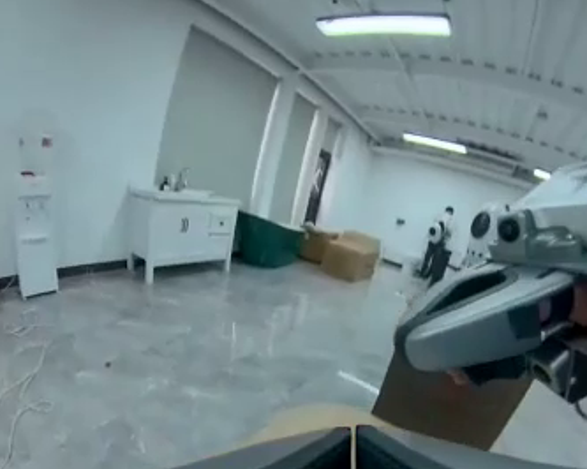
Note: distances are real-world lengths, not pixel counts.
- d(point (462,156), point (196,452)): 5.6 metres
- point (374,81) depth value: 3.6 metres
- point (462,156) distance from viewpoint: 4.5 metres
